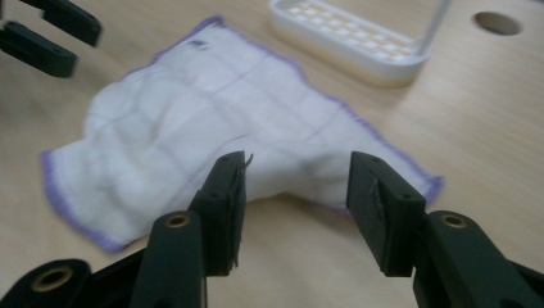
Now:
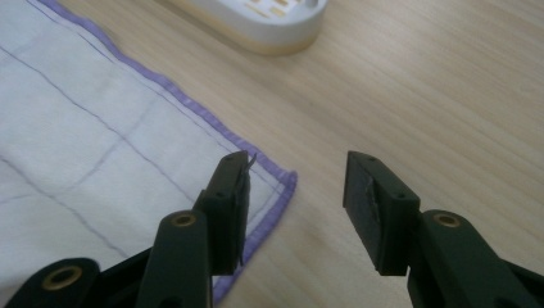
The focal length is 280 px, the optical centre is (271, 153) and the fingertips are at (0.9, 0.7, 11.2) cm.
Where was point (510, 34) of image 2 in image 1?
out of view
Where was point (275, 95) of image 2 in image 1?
[394, 113]
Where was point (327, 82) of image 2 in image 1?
[429, 106]
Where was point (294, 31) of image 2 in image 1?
[406, 71]
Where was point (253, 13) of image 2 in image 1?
[380, 58]
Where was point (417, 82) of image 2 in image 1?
[492, 106]
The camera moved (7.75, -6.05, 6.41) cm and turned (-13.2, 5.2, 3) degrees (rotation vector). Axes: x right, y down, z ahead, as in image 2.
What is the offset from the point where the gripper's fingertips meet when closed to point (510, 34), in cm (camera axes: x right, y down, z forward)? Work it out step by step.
Same point in image 1: out of view, so can't triangulate
Estimated depth ≈ 19.5 cm
Right of the camera ≈ 16.8 cm
Down from the camera ≈ -8.4 cm
Offset = (right, down, depth) - fingertips = (16.8, -8.4, 19.5) - (0.9, 0.7, 11.2) = (15.9, -9.1, 8.3) cm
Would closing now pinch that exact spot? no
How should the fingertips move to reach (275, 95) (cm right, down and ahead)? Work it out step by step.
Same point in image 1: (394, 113)
Lens distortion: small
Without the rotation = (394, 113) rotated by (13.2, -5.2, -3) degrees = (367, 40)
Disparity in x = 367 - 275 = 92 px
Pixels from centre = 367 - 271 = 96 px
Depth = (focal length * move right - pixels from centre * move ahead) / disparity = (280 * 7.75 - 96 * 6.41) / 92 = (2170 - 615.36) / 92 = 1554.64 / 92 = 16.9 cm
Right of the camera = (x - centre x) * depth / focal length = (275 - 271) * 16.9 / 280 = 0.2 cm
Down from the camera = (y - centre y) * depth / focal length = (95 - 153) * 16.9 / 280 = -3.5 cm
Offset = (right, down, depth) - fingertips = (0.2, -3.5, 16.9) - (0.9, 0.7, 11.2) = (-0.7, -4.2, 5.7) cm
Would closing now pinch that exact spot? no
